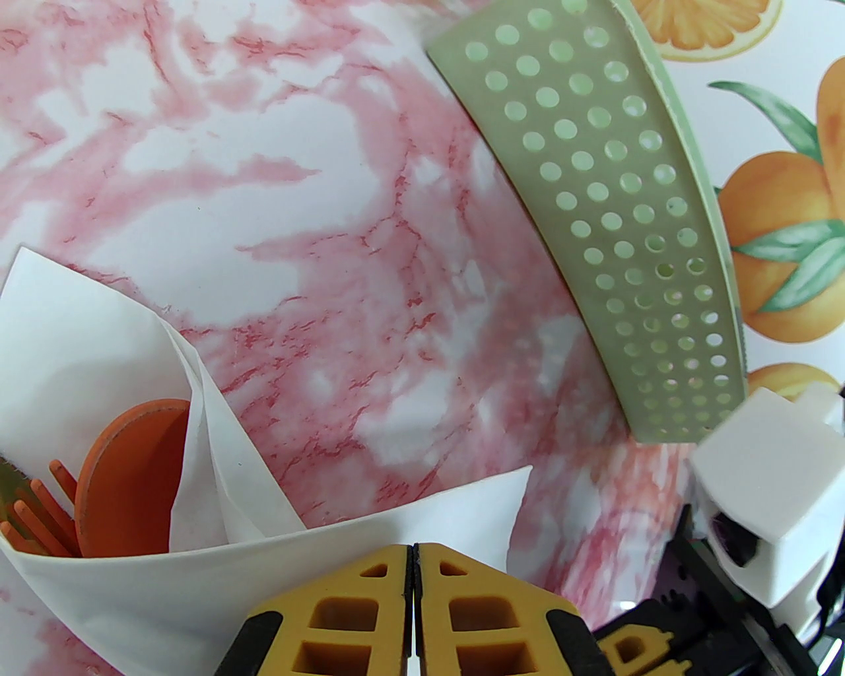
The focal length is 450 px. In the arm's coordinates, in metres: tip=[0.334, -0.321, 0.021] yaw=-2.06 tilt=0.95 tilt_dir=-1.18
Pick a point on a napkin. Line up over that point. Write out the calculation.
Napkin: at (83, 353)
Where the gripper would land: (341, 532)
Error right in the picture ≈ -0.063 m
Error up in the picture ≈ 0.038 m
Picture right, in the arm's axes = (cos(yaw), sin(yaw)) = (cos(-2.06), sin(-2.06)) = (-0.470, -0.883)
Picture up, in the arm's axes = (-sin(yaw), cos(yaw)) = (0.883, -0.470)
Move = error right × picture right + error up × picture up = -0.063 × (-0.470, -0.883) + 0.038 × (0.883, -0.470) = (0.063, 0.038) m
Goal = tip + move = (0.334, -0.321) + (0.063, 0.038) = (0.397, -0.283) m
Distance to move = √(0.063² + 0.038²) = 0.074 m
Lined up to begin with (within 0.02 m)? 0.074 ≥ 0.02, so no
